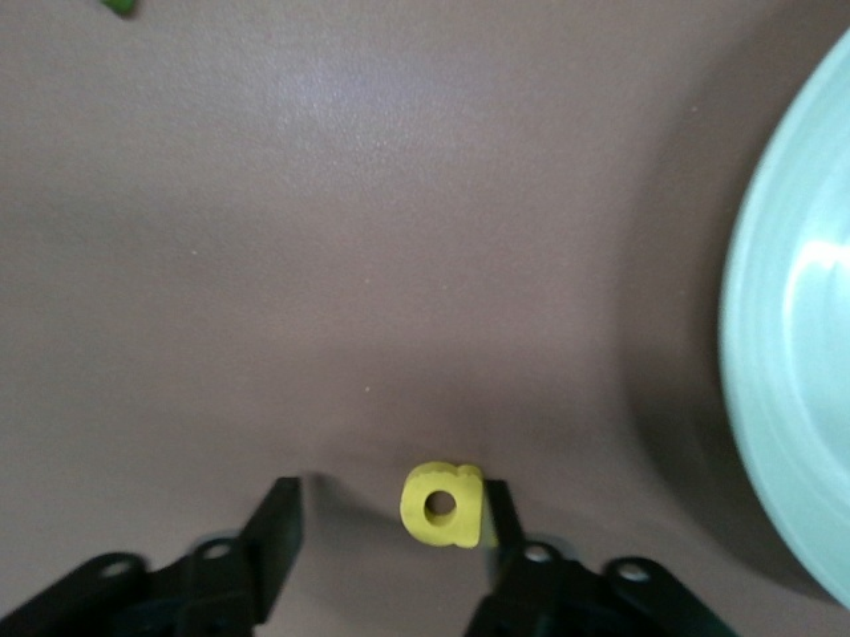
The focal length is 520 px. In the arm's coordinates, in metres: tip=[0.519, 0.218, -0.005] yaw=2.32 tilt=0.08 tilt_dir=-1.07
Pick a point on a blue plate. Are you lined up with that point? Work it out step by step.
Blue plate: pixel (786, 285)
Spot straight below the gripper: (394, 507)
Error right in the image: about 0.108 m
Error up in the image: about 0.069 m
Image right, in the arm's axes = (cos(yaw), sin(yaw)) = (cos(2.32), sin(2.32)) = (-0.681, 0.732)
Image up, in the arm's axes = (-sin(yaw), cos(yaw)) = (-0.732, -0.681)
Move = error right * image right + error up * image up = 0.108 * (-0.681, 0.732) + 0.069 * (-0.732, -0.681) = (-0.124, 0.032) m
Goal = tip + move = (0.519, 0.218) + (-0.124, 0.032) = (0.395, 0.250) m
Length of the move = sqrt((-0.124)^2 + 0.032^2) = 0.128 m
Lined up (within 0.02 m)? 0.128 >= 0.02, so no
